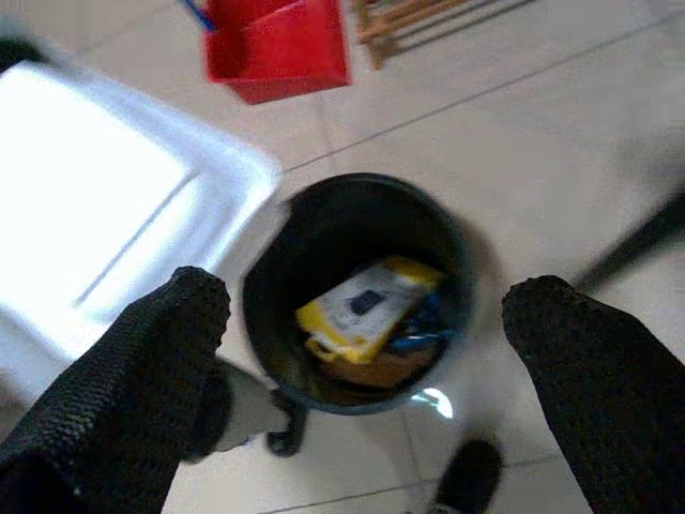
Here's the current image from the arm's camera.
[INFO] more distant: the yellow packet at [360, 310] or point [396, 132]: point [396, 132]
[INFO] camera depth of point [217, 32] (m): 0.814
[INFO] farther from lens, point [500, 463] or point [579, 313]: point [500, 463]
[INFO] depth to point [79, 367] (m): 0.066
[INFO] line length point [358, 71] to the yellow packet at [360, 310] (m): 0.462
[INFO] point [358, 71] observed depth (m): 0.802
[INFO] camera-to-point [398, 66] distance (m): 0.777
